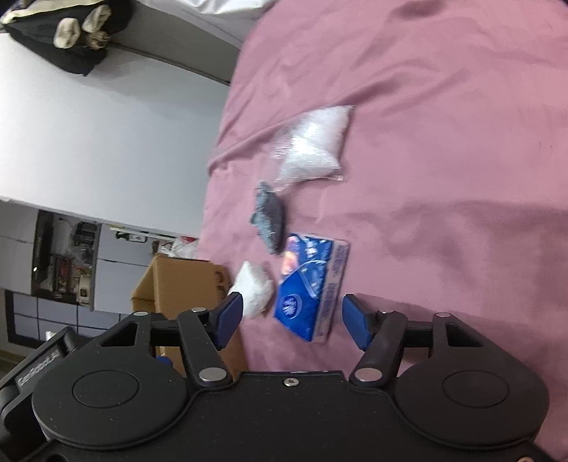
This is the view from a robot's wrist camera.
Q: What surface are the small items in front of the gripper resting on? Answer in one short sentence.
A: They are resting on a wrinkled pink sheet.
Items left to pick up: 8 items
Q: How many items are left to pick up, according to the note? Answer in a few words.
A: 8 items
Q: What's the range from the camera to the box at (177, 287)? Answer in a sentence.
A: From where the picture was taken, the box at (177, 287) is about 25.3 centimetres away.
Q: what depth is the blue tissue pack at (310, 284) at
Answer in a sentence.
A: The blue tissue pack at (310, 284) sits 16.8 centimetres from the camera.
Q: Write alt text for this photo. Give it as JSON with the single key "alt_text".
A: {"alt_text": "A black gripper in front of a blue box-shaped item and several small crumpled items on pink fabric"}
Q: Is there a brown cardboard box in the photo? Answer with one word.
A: Yes
